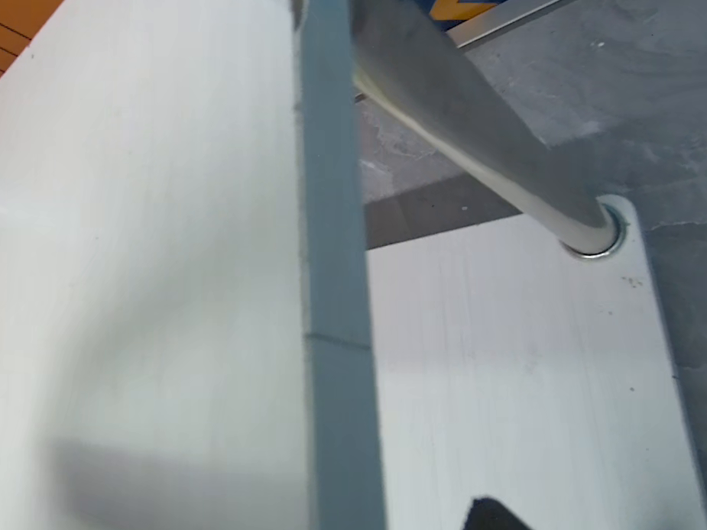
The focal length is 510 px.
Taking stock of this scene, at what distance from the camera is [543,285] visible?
0.338m

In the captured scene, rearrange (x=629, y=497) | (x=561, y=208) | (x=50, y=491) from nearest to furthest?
(x=50, y=491), (x=561, y=208), (x=629, y=497)

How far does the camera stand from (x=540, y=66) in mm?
433

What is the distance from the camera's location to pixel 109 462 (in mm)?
84

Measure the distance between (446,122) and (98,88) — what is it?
107mm

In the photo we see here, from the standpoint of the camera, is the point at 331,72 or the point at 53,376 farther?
the point at 53,376

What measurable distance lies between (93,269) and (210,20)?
0.174 feet

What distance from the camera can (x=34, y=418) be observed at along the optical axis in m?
0.104

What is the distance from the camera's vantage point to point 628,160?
0.391 m

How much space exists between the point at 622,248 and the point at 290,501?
0.297m

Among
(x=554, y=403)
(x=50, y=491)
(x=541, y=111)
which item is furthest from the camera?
(x=541, y=111)

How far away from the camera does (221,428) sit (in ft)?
0.230

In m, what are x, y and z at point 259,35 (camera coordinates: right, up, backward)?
(-0.015, 0.035, -0.080)

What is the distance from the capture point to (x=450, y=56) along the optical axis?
17.3cm

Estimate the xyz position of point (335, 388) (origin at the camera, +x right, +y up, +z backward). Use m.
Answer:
(-0.003, -0.014, -0.066)

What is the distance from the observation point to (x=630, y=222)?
321 mm

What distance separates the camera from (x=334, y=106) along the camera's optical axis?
0.078m

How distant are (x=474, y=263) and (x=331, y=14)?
0.291 metres

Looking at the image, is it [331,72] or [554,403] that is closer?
[331,72]

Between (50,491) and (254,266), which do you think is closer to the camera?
(254,266)

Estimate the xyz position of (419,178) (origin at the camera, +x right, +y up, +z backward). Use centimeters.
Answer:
(4.9, 7.1, -47.1)

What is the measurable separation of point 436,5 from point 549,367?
30.8cm
